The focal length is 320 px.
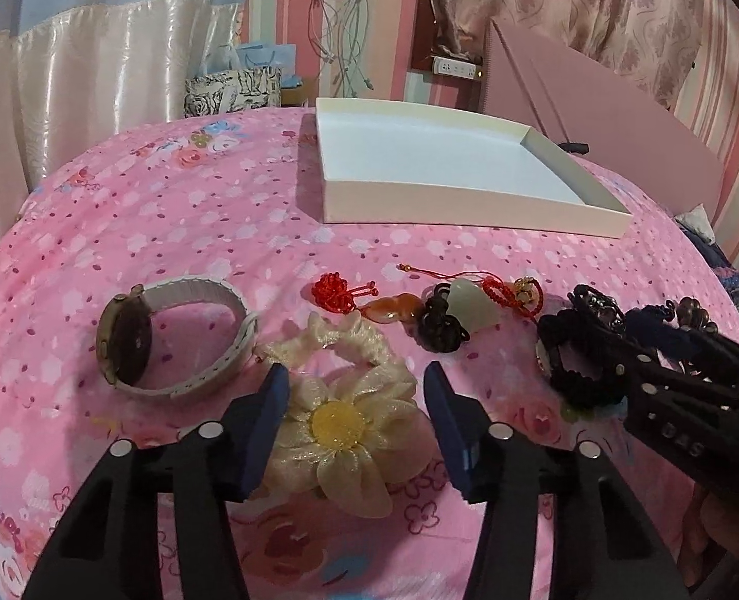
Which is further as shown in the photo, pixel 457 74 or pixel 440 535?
pixel 457 74

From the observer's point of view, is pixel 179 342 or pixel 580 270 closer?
pixel 179 342

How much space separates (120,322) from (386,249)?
15.7 cm

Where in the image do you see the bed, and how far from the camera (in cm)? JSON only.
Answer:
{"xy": [175, 211], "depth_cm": 20.2}

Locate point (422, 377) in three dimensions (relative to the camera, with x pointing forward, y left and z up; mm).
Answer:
(143, -25, -36)

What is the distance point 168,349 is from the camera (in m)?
0.132

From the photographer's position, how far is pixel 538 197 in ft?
0.712

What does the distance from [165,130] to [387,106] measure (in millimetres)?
297

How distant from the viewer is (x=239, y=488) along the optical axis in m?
0.061

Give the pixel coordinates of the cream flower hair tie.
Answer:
[342,422]

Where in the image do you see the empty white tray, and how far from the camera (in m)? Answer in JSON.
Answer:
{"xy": [458, 206], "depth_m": 0.213}

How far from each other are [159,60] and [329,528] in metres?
0.635

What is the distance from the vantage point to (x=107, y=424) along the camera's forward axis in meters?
0.099

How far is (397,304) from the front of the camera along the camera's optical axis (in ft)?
0.541

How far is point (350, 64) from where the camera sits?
0.813 metres

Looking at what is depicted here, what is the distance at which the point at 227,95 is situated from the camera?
1.646 ft

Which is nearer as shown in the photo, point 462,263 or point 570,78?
point 462,263

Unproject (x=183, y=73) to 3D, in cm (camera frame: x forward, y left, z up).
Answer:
(38.5, 32.6, 40.3)

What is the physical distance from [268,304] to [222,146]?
22.2 centimetres

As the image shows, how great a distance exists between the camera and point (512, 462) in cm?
6.5
